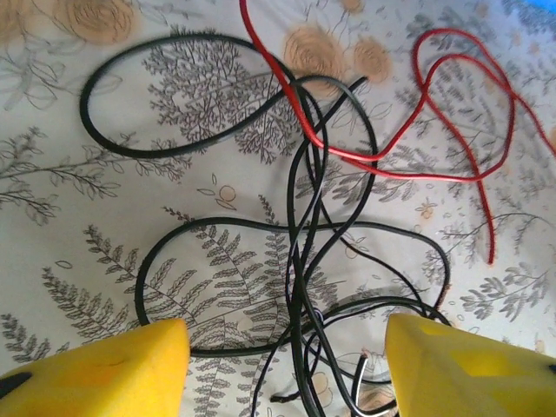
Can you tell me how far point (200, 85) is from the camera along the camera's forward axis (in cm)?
15.3

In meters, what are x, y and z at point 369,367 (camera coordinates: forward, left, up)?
(0.175, -0.046, -0.083)

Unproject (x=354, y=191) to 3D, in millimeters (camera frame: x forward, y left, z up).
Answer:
(185, -40, 10)

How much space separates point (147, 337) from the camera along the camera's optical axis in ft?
0.261

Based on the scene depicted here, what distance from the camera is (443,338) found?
0.075m

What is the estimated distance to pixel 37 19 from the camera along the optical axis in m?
0.126

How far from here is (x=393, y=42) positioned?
0.216m

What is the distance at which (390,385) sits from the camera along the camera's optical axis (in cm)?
18.0

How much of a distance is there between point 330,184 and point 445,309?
0.109m

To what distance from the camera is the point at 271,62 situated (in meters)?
0.157

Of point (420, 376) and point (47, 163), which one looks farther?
point (47, 163)

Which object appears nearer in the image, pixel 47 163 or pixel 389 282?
pixel 47 163

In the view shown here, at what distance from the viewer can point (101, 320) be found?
0.124 m

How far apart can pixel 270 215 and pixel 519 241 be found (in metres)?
0.207

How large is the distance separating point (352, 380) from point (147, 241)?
119mm

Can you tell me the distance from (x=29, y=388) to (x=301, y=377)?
0.099 metres

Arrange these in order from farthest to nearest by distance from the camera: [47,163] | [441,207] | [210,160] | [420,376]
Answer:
1. [441,207]
2. [210,160]
3. [47,163]
4. [420,376]

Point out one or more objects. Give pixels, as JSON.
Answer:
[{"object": "red cable", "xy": [417, 130]}]
